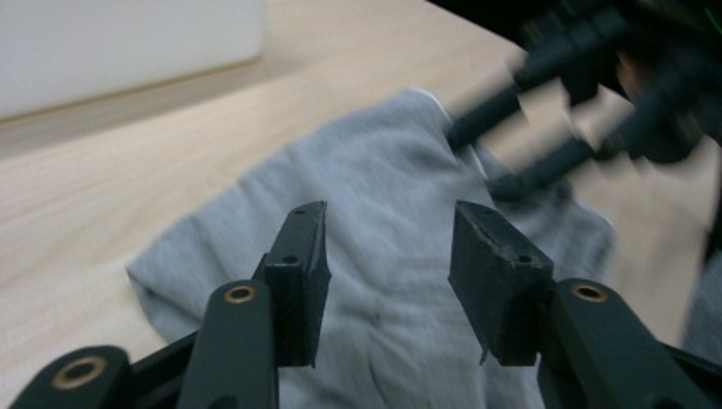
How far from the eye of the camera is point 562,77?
0.589 feet

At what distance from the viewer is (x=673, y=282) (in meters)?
0.242

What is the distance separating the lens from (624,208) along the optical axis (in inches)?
11.26

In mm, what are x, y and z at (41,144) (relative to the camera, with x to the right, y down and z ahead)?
(-195, -37, 224)

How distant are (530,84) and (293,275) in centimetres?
16.1

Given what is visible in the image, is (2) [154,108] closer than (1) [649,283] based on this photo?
No

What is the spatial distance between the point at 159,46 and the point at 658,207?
1.328ft

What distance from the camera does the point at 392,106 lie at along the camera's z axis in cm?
28.2

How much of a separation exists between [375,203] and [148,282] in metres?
0.126

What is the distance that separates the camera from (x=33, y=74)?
0.223 metres

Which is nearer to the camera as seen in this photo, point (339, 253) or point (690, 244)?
point (339, 253)

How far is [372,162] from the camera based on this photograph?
0.248 meters

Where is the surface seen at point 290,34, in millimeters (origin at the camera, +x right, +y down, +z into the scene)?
(-73, -179, 389)

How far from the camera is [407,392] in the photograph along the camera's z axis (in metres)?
0.125

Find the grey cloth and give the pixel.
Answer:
(383, 256)

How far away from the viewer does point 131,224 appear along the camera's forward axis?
0.650 ft

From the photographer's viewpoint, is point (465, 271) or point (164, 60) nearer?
point (465, 271)

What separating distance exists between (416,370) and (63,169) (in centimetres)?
22.5
